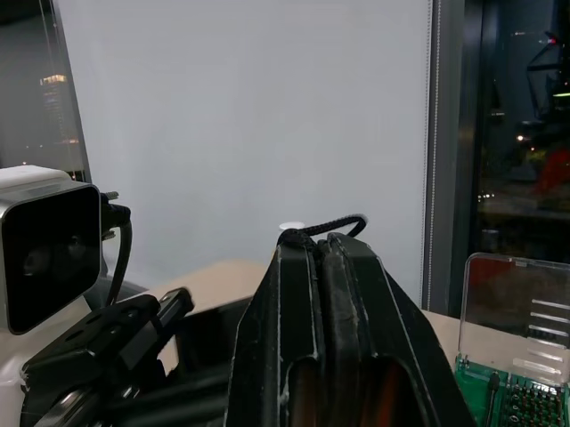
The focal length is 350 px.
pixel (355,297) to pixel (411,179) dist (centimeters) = 69.4
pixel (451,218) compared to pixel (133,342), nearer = pixel (133,342)
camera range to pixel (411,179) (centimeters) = 70.9
